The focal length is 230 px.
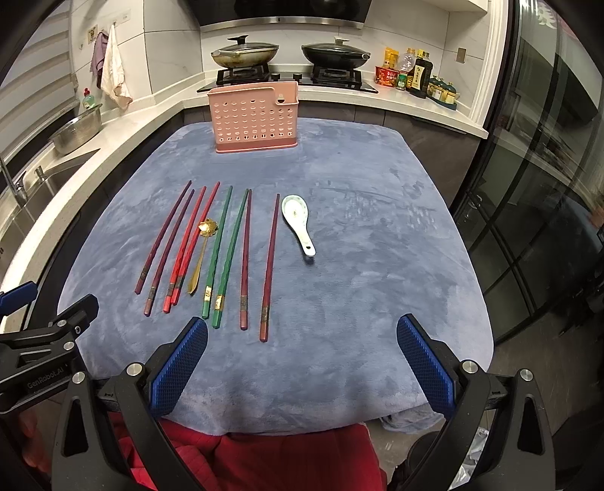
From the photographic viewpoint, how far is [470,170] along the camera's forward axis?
3.023 feet

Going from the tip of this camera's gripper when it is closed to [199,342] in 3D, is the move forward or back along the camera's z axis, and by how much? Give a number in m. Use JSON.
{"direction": "back", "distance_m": 0.030}

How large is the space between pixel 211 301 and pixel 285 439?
0.180 metres

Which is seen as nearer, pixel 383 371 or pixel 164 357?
pixel 164 357

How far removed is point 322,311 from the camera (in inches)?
10.16

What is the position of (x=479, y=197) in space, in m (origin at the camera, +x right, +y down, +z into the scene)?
(0.922, -0.295, 0.943)

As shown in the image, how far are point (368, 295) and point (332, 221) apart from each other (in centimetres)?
12.9

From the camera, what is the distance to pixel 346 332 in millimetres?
242

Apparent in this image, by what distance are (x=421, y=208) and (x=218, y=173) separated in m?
0.391

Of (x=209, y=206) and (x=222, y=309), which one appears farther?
(x=209, y=206)

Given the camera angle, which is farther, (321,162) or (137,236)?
(321,162)

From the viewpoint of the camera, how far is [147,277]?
0.274m

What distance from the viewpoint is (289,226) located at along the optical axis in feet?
1.113

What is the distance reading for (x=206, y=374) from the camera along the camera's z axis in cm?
20.6

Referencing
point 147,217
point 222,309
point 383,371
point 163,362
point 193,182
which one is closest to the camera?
point 163,362

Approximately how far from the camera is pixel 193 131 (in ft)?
1.853

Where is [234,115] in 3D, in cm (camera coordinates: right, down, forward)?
(-14.3, -28.6, 40.8)

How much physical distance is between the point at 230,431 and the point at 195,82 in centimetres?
145.4

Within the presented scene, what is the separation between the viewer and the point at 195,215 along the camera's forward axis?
34.4cm

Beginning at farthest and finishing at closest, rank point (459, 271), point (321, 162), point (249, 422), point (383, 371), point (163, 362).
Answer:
point (321, 162) > point (459, 271) > point (383, 371) > point (249, 422) > point (163, 362)

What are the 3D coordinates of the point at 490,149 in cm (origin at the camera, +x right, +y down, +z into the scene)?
(91.8, -51.5, 78.6)

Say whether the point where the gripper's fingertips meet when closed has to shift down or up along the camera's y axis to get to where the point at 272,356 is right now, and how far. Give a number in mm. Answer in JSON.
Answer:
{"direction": "down", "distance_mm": 69}

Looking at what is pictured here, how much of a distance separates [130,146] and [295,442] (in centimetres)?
74.3

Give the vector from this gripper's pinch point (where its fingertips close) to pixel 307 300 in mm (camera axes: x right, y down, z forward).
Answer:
(3, 17, 137)

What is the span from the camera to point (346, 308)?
0.856 ft

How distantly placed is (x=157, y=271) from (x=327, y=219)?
0.848 feet

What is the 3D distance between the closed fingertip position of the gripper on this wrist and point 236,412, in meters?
0.147
